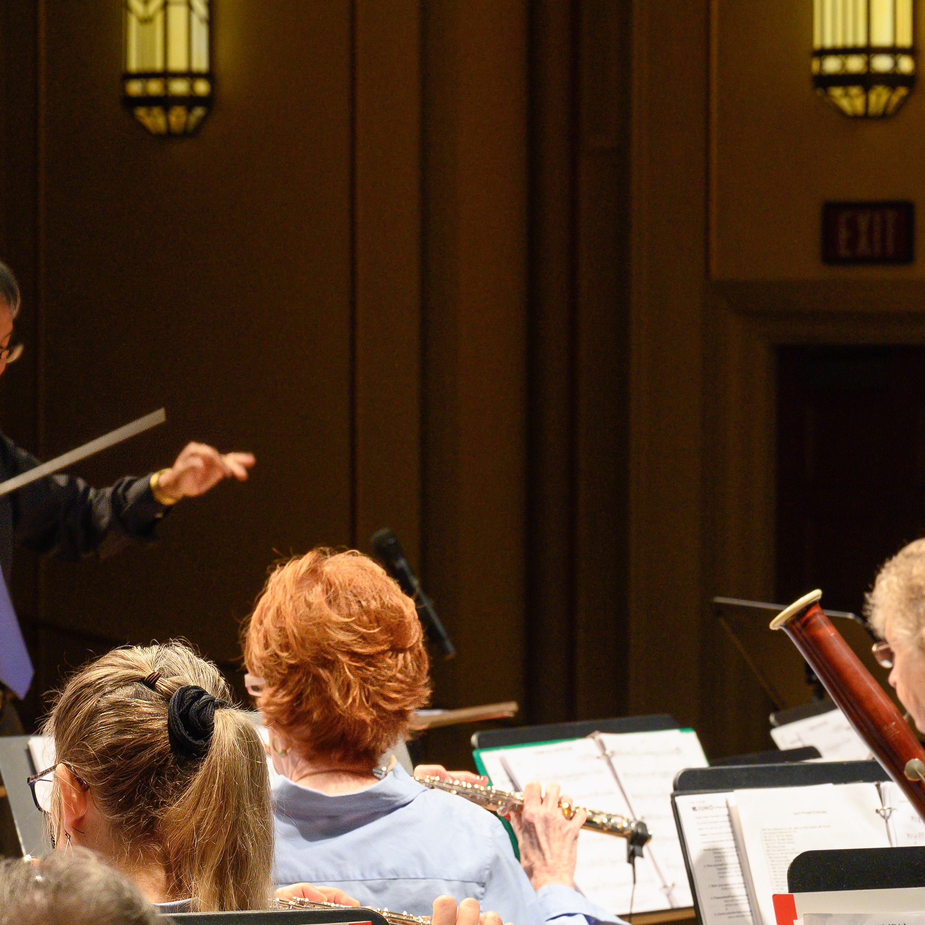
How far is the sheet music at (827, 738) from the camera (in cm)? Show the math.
Opposite edges: (771, 730), (871, 757)
True size across the view: about 19.9 cm
Size in pixels = sqrt((871 - 771)^2 + (757 - 730)^2) = 104 px
Focal length: about 4260 px
Depth = focal length * true size / size in pixels = 4260 * 19.9 / 104 = 815.1 cm
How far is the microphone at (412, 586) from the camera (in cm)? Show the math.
Opposite edges: (377, 531), (444, 657)
True size across the view: about 25.5 cm
Size in pixels = sqrt((444 - 377)^2 + (657 - 531)^2) = 143 px
Depth = focal length * true size / size in pixels = 4260 * 25.5 / 143 = 759.7 cm
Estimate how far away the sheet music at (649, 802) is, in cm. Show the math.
Opposite edges: (647, 732), (686, 906)
True size across the view: about 31.4 cm
Size in pixels = sqrt((686 - 647)^2 + (906 - 732)^2) = 178 px
Depth = focal length * true size / size in pixels = 4260 * 31.4 / 178 = 751.5 cm
